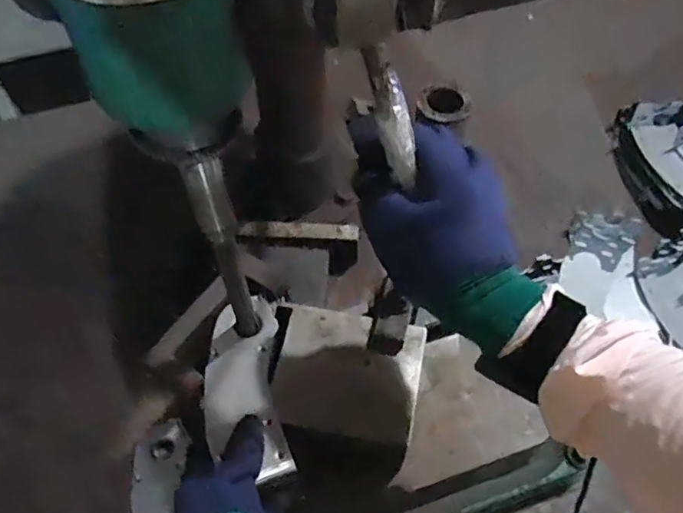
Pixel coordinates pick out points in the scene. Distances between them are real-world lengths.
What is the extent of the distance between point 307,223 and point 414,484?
29.7 cm

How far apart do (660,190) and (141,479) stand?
73.1cm

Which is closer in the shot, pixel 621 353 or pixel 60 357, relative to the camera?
pixel 621 353

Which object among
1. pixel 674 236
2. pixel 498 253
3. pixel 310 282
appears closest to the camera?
pixel 498 253

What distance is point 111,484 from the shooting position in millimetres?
621

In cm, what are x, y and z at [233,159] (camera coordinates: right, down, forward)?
(-11.3, -9.9, 65.0)

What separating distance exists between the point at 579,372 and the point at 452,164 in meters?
0.143

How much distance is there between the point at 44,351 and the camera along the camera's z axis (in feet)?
2.209

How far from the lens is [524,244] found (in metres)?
0.793

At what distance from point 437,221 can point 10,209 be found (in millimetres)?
666

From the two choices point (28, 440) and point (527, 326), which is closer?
point (527, 326)

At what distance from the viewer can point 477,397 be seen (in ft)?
1.894

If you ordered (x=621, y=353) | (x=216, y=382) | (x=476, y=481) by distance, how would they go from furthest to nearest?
(x=476, y=481)
(x=216, y=382)
(x=621, y=353)

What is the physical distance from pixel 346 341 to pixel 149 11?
0.339 metres

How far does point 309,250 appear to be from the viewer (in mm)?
649

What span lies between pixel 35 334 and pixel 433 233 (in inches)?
20.91

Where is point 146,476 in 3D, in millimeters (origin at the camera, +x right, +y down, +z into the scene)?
(-199, 226, 584)

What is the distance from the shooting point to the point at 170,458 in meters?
0.601

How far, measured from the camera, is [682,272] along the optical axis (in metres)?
0.724

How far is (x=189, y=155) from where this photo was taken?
0.344 m

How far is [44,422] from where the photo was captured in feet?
2.050

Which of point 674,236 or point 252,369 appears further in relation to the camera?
point 674,236

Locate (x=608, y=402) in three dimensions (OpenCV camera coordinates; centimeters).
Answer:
(15.1, 8.3, 32.1)
